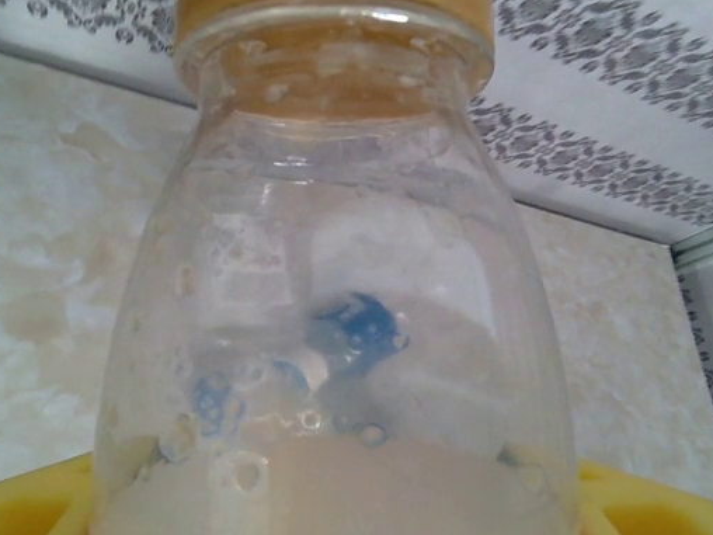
Q1. camera to the orange-capped bottle located at (334,281) distance pls
(Unit: cm) Format: JSON
A1. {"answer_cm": 6.4}

Q2. What's the distance from my viewpoint to point (701,332)? (Unit: cm) Format: JSON
A2. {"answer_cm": 77.6}

Q3. Is it the case that point (421,298) lies farther from the camera than point (6,201)? Format: JSON
A3. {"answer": false}

